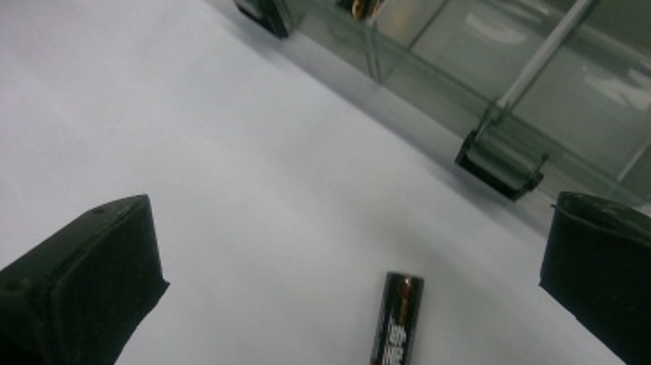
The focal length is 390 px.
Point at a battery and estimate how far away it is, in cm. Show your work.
Position in the image: (394, 355)
Endpoints: (374, 341), (411, 347)
Apparent size = sqrt((411 - 374)**2 + (347 - 341)**2) = 37 px
Real size ~ 1.3 cm
Distance = focal length * real size / apparent size = 390 * 1.3 / 37 = 13.7 cm
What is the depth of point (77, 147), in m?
0.185
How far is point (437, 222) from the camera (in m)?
0.149
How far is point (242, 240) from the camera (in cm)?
16.3
